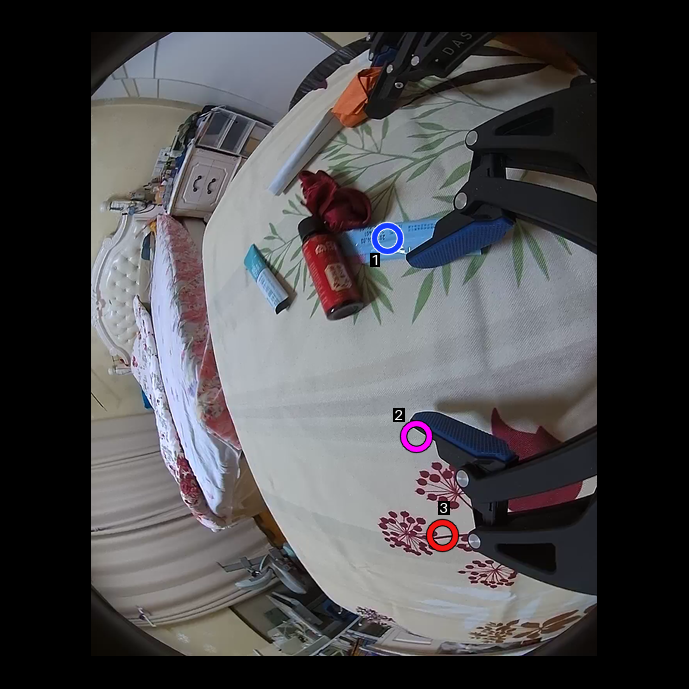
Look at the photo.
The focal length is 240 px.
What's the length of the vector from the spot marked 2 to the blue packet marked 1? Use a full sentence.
The distance of the spot marked 2 from the blue packet marked 1 is about 115 mm.
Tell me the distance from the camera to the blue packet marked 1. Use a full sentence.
The blue packet marked 1 is at a depth of 125 mm.
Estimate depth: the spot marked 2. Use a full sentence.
The distance between the camera and the spot marked 2 comes out to 130 mm.
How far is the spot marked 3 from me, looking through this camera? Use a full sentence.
In this image, the depth of the spot marked 3 is roughly 120 mm.
